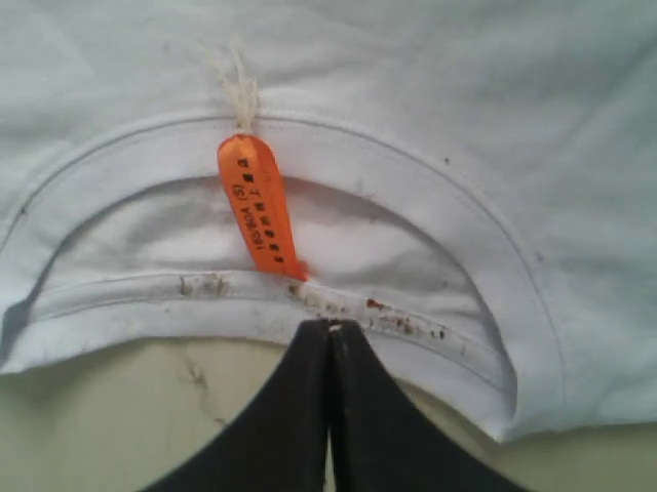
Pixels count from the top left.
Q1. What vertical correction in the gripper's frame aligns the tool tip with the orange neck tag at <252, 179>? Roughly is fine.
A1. Move 0.03 metres up.

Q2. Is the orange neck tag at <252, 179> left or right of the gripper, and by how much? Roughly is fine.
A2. That's 0.02 metres to the left.

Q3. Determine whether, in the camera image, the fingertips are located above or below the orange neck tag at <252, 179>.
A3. The fingertips appear below the orange neck tag at <252, 179> in the camera image.

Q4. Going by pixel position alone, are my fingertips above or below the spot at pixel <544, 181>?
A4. In the 2D image, the fingertips are below the spot at pixel <544, 181>.

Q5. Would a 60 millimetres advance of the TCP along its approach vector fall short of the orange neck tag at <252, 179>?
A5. No

